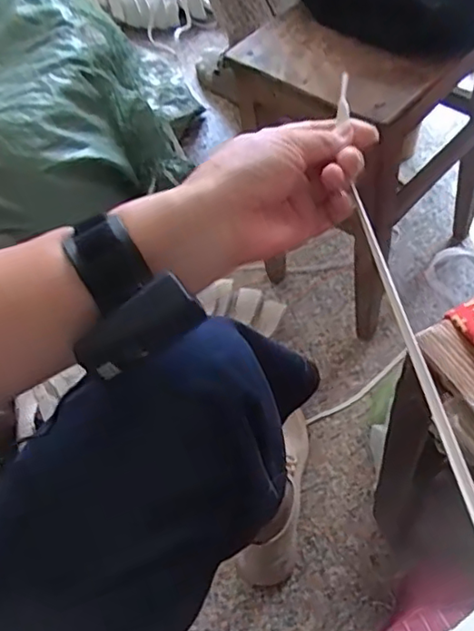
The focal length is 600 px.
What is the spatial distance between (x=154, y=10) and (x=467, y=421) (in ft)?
4.549

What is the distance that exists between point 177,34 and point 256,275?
0.753 metres

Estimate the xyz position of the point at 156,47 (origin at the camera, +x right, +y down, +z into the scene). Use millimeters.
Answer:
(-184, -625, 1467)

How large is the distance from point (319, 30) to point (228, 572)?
2.293ft

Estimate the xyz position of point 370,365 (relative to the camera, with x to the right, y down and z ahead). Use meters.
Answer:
(0.212, 0.080, 0.939)

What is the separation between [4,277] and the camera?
34.5 cm

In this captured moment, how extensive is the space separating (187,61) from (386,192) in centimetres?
85.0

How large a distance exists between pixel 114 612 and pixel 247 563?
434 mm

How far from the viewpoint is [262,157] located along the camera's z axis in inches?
14.27

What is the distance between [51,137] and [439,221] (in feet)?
2.202

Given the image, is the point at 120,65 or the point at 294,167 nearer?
the point at 294,167

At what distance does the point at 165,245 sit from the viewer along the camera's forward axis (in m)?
0.348

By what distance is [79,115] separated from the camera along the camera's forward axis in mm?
987

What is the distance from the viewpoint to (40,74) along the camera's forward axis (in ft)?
3.225

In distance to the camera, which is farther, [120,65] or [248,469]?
[120,65]

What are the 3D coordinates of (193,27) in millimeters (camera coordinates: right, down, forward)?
(-103, -716, 1558)

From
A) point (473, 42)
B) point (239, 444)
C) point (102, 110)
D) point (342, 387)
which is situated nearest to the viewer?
point (239, 444)

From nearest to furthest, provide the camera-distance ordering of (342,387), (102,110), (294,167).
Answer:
(294,167) < (342,387) < (102,110)

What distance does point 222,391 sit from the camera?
0.411 meters

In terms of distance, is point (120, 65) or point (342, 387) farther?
point (120, 65)

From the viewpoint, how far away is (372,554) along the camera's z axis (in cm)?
77.8

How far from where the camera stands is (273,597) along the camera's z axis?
76.8 cm

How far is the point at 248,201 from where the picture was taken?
0.360 metres
